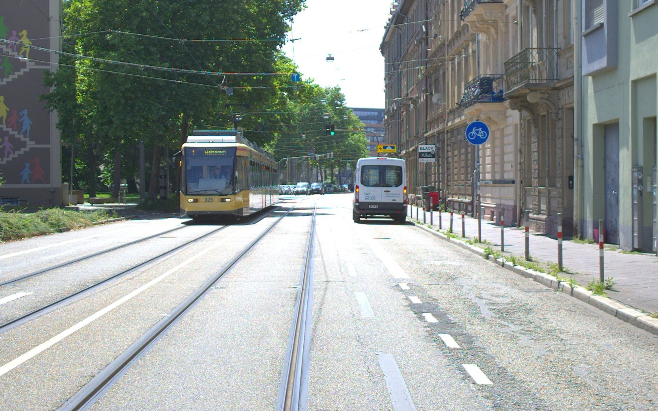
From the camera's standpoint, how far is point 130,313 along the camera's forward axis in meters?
13.6

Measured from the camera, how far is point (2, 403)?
806 cm

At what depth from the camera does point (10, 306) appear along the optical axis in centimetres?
1448

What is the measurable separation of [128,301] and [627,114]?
47.1 ft

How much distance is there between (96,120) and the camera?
5953 cm

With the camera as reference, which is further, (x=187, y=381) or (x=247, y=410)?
(x=187, y=381)

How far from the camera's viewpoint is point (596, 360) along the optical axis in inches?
418

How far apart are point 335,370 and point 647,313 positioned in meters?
5.43

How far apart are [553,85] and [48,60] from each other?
38369mm

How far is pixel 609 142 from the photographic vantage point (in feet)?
90.9

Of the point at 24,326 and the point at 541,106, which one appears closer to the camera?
the point at 24,326

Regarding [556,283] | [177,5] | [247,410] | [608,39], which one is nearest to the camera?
[247,410]

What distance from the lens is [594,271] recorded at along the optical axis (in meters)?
19.3

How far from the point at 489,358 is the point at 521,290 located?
7.23 metres

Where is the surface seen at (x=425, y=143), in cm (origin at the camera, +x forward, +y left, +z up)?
(7864, -659, 384)

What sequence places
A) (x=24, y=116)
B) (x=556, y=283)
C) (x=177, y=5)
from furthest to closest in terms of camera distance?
1. (x=24, y=116)
2. (x=177, y=5)
3. (x=556, y=283)

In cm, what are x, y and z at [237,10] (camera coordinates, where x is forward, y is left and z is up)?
(5783, 440, 937)

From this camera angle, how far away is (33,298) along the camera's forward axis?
15454 millimetres

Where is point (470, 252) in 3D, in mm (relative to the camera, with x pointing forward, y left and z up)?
(26693, -3261, -1168)

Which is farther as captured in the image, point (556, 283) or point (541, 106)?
point (541, 106)

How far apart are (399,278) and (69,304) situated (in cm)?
635

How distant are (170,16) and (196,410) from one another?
50.7m

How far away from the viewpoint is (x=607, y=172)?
91.1ft
